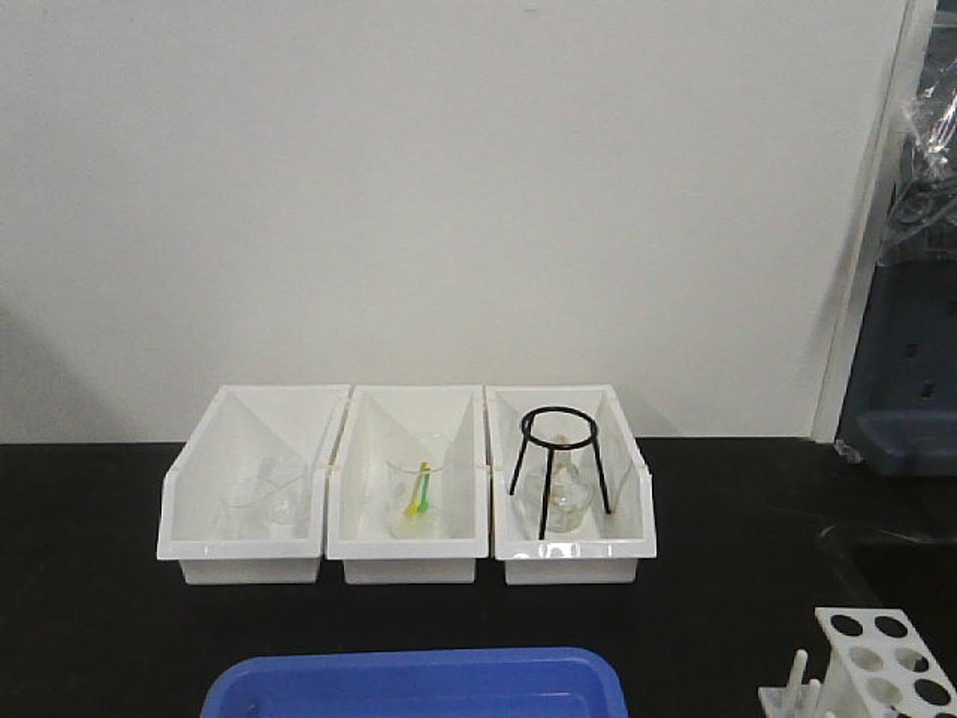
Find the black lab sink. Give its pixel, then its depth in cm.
(833, 548), 79.2 cm
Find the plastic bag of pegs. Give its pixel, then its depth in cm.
(918, 228), 78.2 cm
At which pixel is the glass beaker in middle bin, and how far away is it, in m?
(417, 498), 0.825 m
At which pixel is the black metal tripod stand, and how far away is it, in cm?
(528, 421), 88.6 cm
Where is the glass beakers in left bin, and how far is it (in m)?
(272, 498), 0.845 m
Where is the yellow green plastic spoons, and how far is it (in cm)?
(420, 503), 82.1 cm
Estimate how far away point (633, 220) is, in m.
0.87
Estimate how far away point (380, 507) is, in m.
0.85
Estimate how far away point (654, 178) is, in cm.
85.0
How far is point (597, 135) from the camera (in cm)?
83.1
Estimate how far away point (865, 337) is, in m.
0.90
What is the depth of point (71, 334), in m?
0.92
